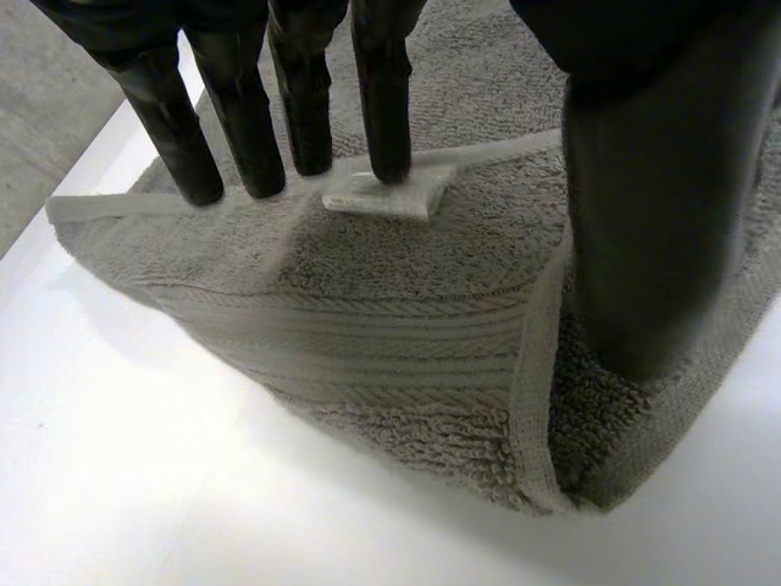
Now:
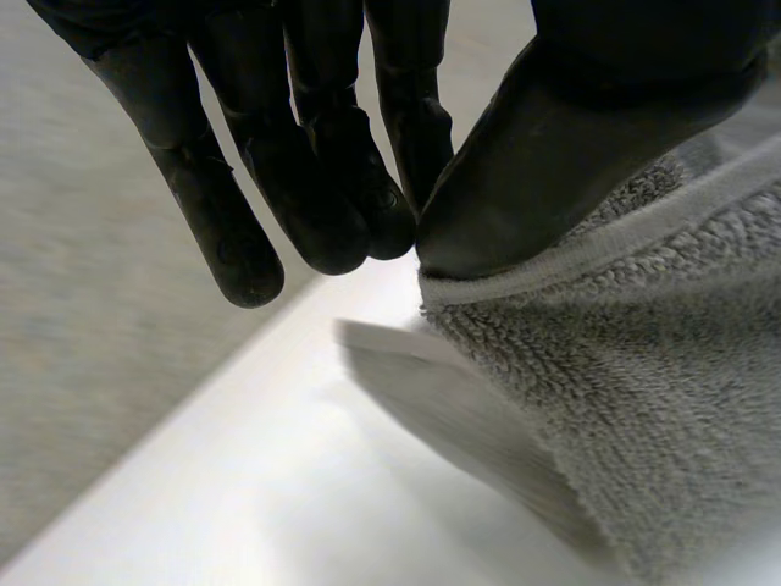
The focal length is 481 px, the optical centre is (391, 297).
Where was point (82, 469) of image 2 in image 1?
out of view
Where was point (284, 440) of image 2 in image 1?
[20, 345]
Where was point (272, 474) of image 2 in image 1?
[7, 379]
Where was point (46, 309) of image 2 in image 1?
out of view
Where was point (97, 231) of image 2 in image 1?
out of view
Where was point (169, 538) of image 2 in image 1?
out of view
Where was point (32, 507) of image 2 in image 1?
out of view
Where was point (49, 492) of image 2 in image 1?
out of view
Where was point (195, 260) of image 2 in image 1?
out of view
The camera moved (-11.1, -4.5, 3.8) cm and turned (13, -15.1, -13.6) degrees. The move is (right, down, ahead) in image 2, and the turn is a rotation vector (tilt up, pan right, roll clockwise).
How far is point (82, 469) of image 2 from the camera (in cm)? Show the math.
Same point in image 1: out of view, so can't triangulate
Depth by eye ≈ 52.1 cm
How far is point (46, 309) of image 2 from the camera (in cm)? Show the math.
Same point in image 1: out of view, so can't triangulate
Depth by eye ≈ 49.5 cm
